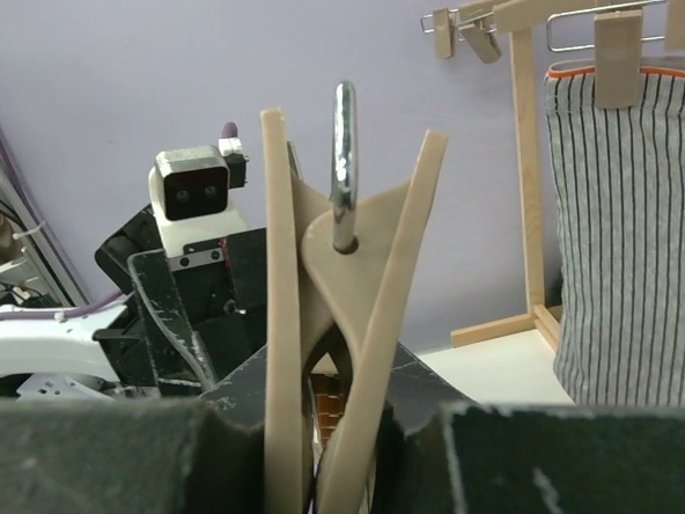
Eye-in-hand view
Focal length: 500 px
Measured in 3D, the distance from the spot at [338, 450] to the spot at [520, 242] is 75.6 centimeters.
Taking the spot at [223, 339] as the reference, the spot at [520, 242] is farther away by 46.6 centimeters.
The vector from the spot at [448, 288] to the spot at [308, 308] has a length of 75.1 centimeters.
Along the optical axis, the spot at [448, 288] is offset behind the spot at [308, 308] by 72.9 centimeters.
